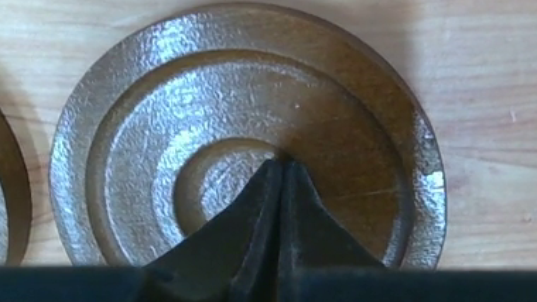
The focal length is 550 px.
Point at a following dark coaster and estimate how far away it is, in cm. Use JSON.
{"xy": [228, 86], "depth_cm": 14.3}
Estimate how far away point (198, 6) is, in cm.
14.5
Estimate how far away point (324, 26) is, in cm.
13.8
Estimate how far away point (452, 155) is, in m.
0.15
